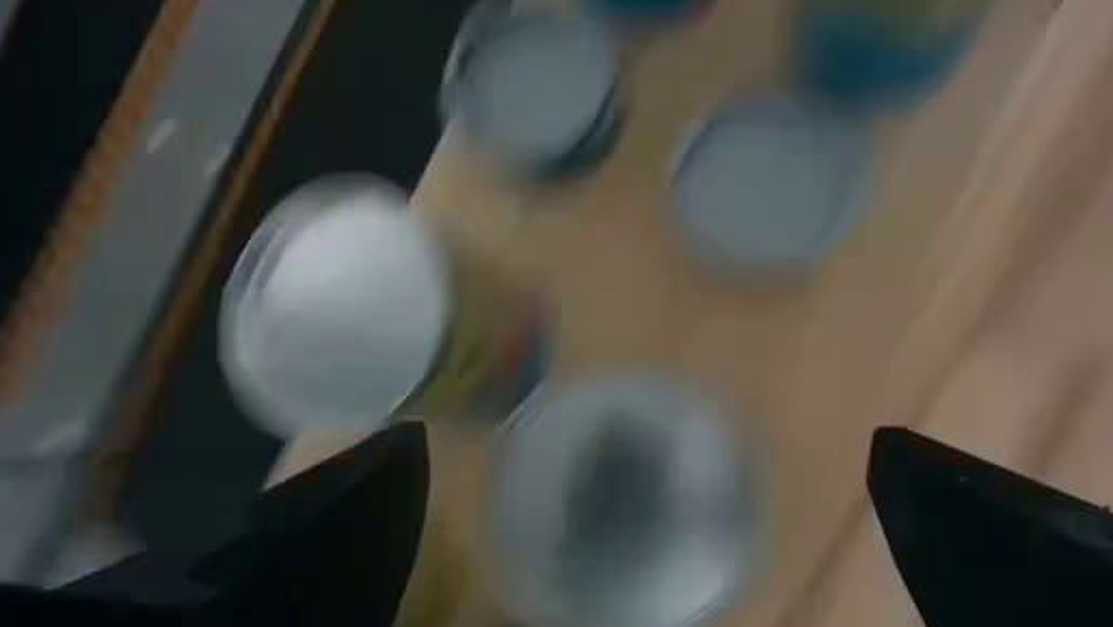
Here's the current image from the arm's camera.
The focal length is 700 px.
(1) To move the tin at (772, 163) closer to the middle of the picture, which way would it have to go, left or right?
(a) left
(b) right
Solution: a
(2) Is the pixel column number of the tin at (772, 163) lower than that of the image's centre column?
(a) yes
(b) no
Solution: b
